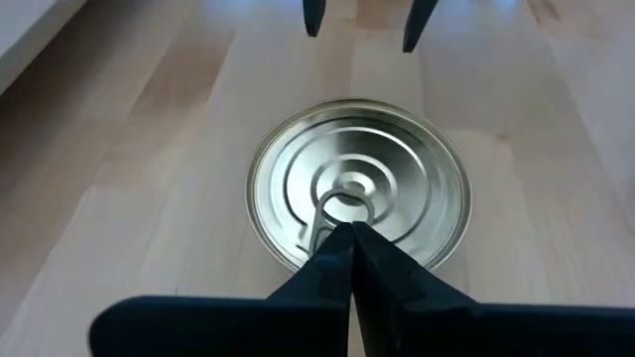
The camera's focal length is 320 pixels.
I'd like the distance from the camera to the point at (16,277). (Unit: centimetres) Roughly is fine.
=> 15
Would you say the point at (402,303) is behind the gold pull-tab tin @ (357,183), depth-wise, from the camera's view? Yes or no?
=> no
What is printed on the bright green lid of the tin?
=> The tin's lid is not green; it is plain shiny metal with a silvery look.
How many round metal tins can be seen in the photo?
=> There is one round metal tin.
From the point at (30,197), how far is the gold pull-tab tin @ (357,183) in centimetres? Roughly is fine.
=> 18
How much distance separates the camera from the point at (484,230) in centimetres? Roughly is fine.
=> 16
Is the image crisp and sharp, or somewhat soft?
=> Somewhat soft.
